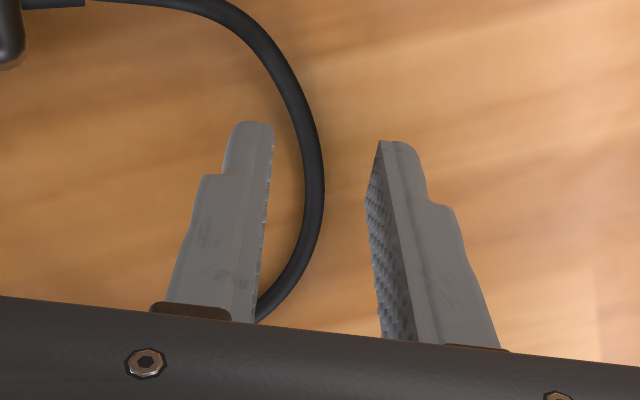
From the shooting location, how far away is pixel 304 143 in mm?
174

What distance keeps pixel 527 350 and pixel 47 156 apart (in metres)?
0.165

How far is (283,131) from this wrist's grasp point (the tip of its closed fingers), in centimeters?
2.2

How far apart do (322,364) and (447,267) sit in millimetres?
49

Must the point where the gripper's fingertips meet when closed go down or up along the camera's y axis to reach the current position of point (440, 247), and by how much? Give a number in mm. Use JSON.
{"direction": "down", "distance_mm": 19}

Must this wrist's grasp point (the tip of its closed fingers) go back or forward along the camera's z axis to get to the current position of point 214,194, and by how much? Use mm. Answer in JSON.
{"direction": "back", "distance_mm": 40}

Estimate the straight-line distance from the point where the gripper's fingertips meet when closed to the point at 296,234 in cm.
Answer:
3.3

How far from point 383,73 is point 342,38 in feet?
0.051

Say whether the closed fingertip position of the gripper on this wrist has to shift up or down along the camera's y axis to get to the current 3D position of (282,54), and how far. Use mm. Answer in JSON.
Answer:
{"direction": "up", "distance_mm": 29}

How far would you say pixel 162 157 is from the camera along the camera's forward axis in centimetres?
18.0

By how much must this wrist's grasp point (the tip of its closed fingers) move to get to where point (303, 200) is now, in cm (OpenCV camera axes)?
(-0.5, 1.0, 2.2)

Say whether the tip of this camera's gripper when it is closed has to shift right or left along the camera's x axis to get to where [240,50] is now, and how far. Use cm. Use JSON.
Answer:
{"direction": "left", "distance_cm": 2.3}

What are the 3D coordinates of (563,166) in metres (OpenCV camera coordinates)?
(0.075, -0.010, 0.188)

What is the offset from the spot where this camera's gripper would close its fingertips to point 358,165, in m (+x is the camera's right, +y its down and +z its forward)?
(0.011, -0.001, 0.020)

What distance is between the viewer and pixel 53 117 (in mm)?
175

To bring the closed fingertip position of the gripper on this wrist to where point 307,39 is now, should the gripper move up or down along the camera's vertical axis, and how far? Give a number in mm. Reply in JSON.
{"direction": "up", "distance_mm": 36}

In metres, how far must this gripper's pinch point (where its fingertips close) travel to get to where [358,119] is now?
0.024

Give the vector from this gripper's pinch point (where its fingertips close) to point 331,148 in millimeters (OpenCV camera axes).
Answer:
(3, -6, 18)

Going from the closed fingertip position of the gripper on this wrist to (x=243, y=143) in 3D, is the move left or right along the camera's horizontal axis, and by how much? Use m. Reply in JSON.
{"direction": "left", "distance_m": 0.018}

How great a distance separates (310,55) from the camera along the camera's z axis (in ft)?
0.570
